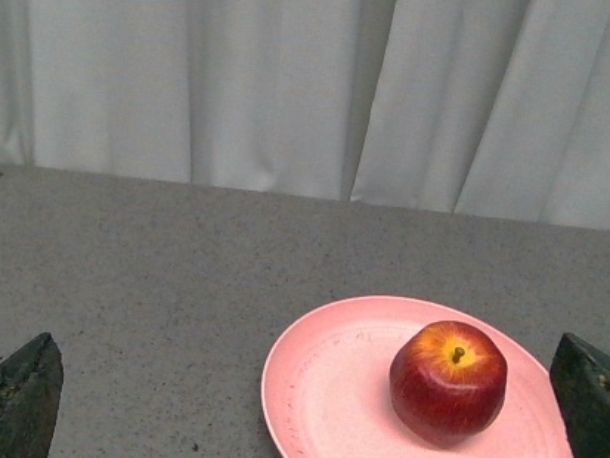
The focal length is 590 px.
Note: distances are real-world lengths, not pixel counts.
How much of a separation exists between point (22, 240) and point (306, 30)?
372 millimetres

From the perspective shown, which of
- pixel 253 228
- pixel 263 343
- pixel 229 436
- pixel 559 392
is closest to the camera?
pixel 559 392

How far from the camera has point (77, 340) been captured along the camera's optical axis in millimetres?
481

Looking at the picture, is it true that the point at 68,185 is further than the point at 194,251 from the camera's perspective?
Yes

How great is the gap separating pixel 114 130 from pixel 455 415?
20.19 inches

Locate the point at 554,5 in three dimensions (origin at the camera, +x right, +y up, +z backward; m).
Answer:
(0.240, 0.217, -0.601)

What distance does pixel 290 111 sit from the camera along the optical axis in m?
0.678

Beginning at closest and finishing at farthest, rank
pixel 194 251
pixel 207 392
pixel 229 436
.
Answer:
pixel 229 436, pixel 207 392, pixel 194 251

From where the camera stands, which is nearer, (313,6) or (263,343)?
(263,343)

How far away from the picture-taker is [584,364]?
0.307 ft

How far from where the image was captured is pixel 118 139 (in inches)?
27.83

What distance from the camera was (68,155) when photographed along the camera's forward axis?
0.725 metres

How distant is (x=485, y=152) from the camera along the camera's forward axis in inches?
27.17

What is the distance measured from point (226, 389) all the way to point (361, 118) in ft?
1.206

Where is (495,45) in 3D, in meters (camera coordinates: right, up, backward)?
(0.198, 0.192, -0.644)

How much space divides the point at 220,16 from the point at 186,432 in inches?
17.13

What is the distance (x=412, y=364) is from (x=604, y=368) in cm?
32.2

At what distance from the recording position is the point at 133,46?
2.111ft

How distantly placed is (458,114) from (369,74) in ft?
0.361

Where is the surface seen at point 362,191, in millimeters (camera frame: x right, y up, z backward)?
(68, 45, -726)

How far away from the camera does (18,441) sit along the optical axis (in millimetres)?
78

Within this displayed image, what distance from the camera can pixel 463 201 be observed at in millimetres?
733

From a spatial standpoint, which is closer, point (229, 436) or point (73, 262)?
point (229, 436)
